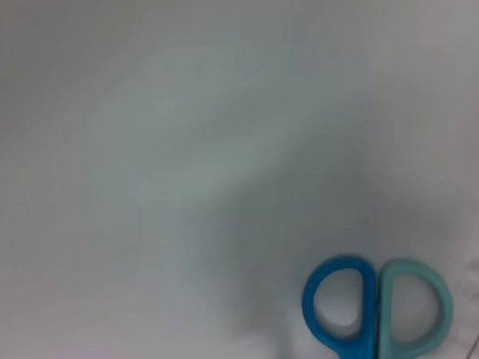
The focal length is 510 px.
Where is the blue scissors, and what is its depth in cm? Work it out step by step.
Pixel: (360, 346)
Opposite edges: (302, 307), (452, 307)
Apparent span = 452 - 302 = 150 px
Actual span ~ 5.3 cm
Depth = focal length * actual span / apparent span = 510 * 5.3 / 150 = 18.0 cm
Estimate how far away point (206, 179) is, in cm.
20.2
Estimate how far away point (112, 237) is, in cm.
20.8
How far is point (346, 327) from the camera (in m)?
0.194
